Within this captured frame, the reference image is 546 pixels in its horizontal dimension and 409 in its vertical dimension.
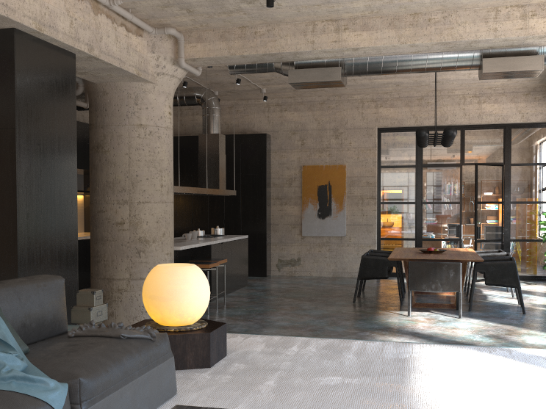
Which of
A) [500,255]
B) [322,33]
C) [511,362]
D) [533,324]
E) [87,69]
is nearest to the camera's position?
[511,362]

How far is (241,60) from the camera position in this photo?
819 cm

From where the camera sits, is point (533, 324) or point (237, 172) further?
point (237, 172)

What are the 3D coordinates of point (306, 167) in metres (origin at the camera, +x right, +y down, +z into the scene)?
(0.71, -0.79, 13.87)

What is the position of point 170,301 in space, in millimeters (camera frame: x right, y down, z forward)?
(-667, 629, 4186)

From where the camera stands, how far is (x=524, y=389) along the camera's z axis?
3728 mm

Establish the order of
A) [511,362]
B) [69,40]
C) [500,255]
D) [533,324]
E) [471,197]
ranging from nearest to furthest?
[511,362] < [69,40] < [533,324] < [500,255] < [471,197]

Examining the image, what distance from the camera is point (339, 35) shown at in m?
7.62

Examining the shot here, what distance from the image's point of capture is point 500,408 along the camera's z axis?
3373 millimetres

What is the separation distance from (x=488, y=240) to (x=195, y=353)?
1006cm

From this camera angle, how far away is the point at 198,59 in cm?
812

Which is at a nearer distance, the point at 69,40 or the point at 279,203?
the point at 69,40

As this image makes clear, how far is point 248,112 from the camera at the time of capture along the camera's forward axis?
1420 centimetres

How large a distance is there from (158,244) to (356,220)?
637 centimetres

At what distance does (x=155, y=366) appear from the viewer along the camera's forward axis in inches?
130

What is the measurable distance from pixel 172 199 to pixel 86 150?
4.06m

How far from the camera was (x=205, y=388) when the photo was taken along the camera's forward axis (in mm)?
3693

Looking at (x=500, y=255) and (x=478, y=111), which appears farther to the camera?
(x=478, y=111)

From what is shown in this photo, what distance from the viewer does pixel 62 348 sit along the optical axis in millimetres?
2980

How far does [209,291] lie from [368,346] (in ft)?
4.36

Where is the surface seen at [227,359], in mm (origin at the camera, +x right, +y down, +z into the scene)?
(-311, 1059, 4407)

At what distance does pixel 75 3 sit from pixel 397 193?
890cm

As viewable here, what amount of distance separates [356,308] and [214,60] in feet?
13.3
